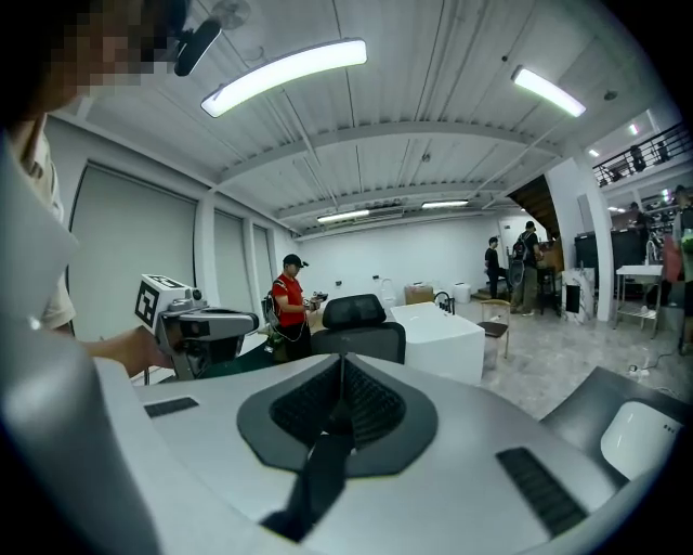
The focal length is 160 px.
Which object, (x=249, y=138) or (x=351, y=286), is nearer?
(x=249, y=138)

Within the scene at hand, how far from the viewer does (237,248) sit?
2683mm

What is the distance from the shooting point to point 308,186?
2.815 metres

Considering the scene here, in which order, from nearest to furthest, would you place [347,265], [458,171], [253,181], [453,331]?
[453,331] → [253,181] → [458,171] → [347,265]

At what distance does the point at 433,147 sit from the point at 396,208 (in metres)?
1.931

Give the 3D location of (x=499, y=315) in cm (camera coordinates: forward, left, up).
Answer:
(254.8, -302.7, -83.4)

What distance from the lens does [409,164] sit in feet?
7.900

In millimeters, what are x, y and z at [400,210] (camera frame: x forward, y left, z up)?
(3934, -1312, 1621)

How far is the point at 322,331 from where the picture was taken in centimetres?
95.4

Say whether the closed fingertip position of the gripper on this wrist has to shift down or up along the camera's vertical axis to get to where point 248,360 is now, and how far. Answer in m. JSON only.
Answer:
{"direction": "down", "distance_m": 0.896}

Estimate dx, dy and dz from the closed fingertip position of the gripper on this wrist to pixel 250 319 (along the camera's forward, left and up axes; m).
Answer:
(0.092, 0.125, -0.008)

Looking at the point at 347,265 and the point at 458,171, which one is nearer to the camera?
the point at 458,171

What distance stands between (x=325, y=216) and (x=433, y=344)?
3.298 m

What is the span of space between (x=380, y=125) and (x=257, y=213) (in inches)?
111.10

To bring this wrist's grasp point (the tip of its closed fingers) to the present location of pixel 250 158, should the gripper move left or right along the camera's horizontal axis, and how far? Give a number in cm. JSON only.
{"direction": "left", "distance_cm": 130.3}

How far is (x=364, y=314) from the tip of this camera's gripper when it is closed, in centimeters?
83.5

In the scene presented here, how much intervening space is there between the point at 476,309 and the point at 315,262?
448.9cm

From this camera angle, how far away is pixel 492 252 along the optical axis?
3.227 meters

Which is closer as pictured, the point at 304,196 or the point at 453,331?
the point at 453,331

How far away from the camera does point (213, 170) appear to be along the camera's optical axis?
66.43 inches

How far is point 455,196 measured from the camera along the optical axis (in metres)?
3.582

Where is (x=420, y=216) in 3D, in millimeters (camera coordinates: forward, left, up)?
(4224, -2007, 1620)

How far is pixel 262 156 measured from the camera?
1.713m

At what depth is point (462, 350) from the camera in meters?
1.261

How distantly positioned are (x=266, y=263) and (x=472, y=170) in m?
4.896

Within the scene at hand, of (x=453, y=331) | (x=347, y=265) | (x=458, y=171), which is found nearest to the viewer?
(x=453, y=331)

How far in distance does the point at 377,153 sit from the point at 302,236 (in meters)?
3.058
